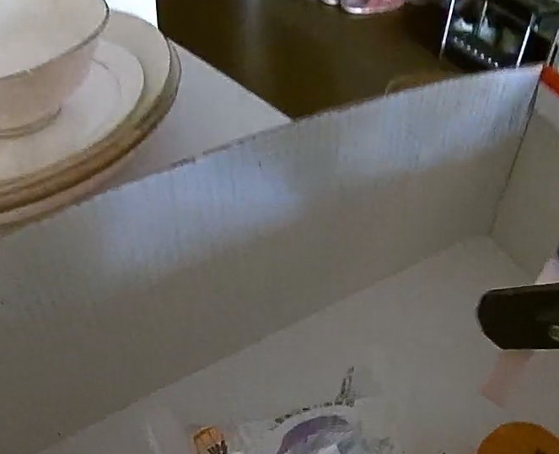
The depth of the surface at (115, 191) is 19 cm.
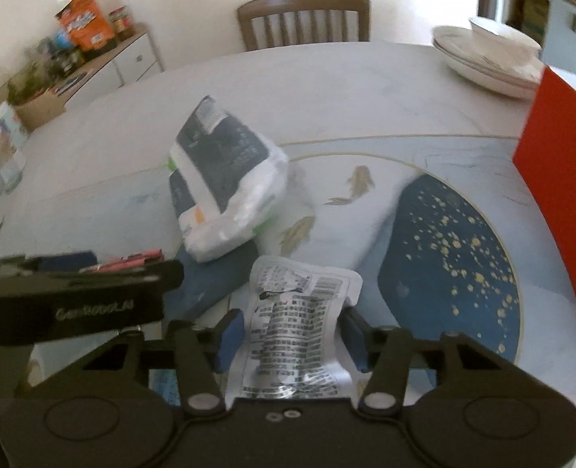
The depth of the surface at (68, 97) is 53 cm.
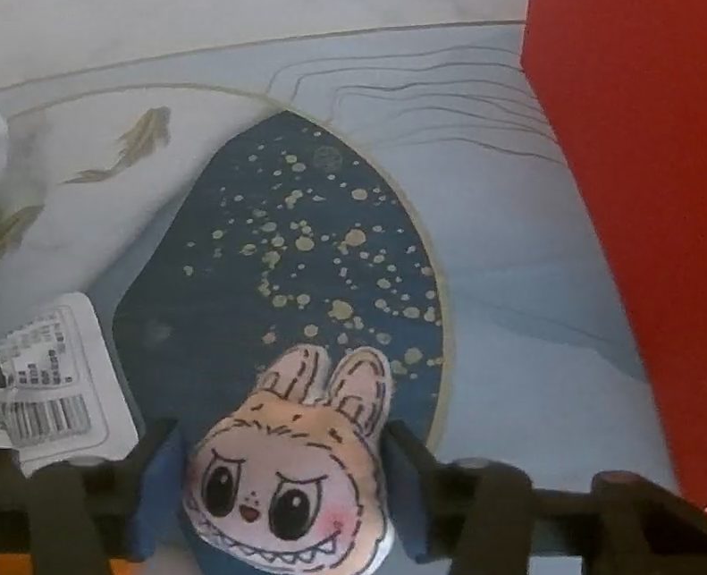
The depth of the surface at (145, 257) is 22 cm.
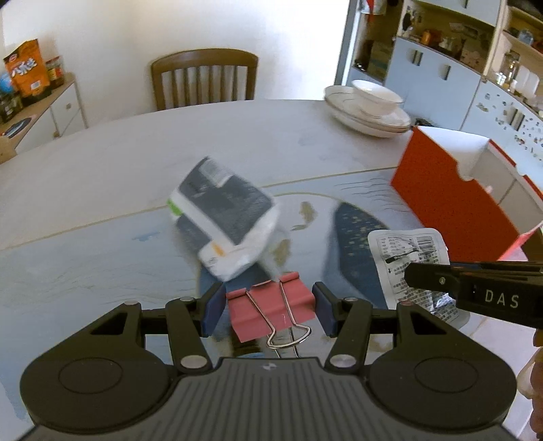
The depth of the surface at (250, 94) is 102 cm.
